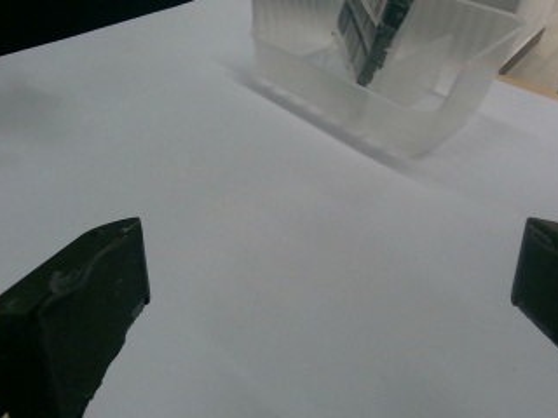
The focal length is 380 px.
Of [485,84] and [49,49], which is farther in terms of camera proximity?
[49,49]

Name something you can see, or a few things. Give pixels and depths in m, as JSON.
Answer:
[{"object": "bagged board", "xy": [367, 26], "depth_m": 0.351}]

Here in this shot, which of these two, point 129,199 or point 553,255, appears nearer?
point 553,255

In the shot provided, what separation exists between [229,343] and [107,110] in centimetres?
28.5

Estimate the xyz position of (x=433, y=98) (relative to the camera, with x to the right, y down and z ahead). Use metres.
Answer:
(0.168, -0.120, 0.403)

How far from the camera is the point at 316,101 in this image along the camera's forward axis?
0.38 meters

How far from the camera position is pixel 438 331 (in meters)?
0.23

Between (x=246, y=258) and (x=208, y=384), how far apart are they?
0.279 feet

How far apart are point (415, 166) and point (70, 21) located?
44.19 inches

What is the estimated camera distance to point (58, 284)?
0.06 meters

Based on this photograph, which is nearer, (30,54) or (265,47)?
(265,47)

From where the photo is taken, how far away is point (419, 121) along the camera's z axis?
0.963 ft

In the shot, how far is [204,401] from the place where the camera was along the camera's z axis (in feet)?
0.67

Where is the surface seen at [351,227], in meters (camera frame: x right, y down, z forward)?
(0.055, 0.014, 0.283)

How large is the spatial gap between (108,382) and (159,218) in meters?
0.12

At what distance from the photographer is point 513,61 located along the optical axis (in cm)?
182.3

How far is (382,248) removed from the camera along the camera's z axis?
27.0 cm

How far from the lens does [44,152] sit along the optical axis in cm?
34.7
